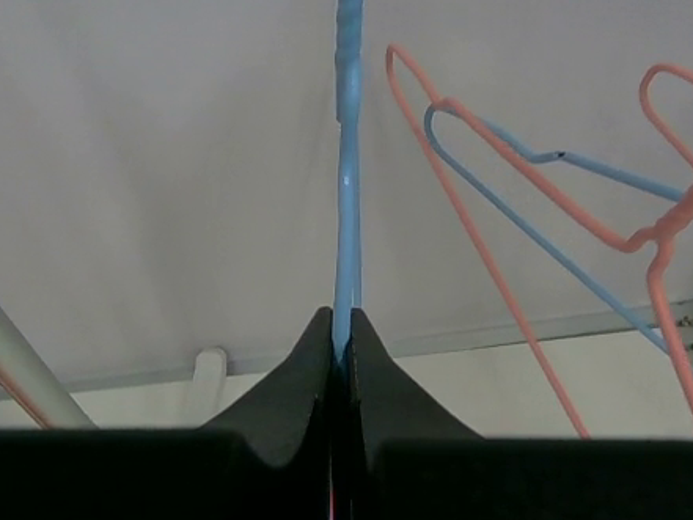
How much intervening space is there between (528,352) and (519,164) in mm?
248

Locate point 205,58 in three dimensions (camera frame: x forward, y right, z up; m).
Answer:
(0.379, -0.088, 0.125)

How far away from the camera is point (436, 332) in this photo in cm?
66.4

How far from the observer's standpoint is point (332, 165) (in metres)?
0.461

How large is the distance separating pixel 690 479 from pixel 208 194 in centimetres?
45.9

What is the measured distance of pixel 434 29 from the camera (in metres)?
0.379

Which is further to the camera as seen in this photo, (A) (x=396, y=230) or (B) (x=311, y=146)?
(A) (x=396, y=230)

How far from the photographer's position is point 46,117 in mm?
399

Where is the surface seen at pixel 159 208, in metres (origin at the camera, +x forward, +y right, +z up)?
(0.477, -0.145, 0.040)

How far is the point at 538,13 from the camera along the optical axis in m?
0.378

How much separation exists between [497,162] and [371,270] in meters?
0.158

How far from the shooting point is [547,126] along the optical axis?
454 millimetres

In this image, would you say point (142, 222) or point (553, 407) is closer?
point (142, 222)

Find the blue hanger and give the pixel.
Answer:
(346, 179)

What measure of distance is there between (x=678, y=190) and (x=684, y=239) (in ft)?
0.292

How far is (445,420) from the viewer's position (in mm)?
86

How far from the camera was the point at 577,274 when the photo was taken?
598mm

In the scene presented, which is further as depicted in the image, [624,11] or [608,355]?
[608,355]
